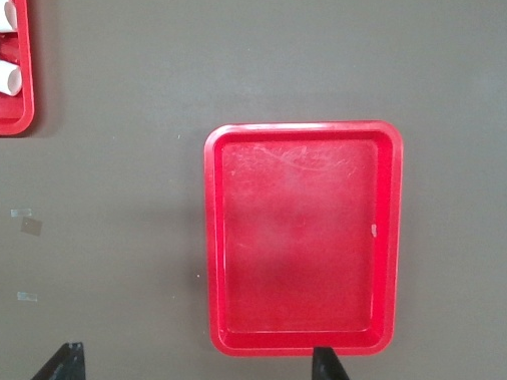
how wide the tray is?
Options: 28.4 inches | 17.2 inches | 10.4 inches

10.4 inches

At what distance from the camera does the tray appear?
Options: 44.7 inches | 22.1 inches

22.1 inches

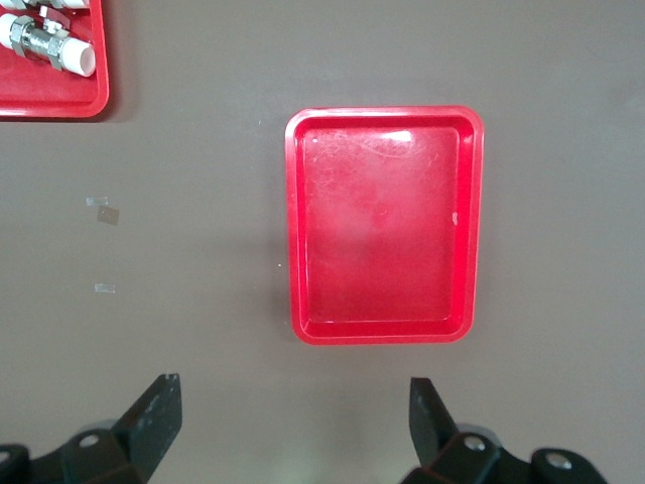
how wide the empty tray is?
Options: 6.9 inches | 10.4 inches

10.4 inches

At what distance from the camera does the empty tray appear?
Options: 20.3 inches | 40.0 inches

20.3 inches

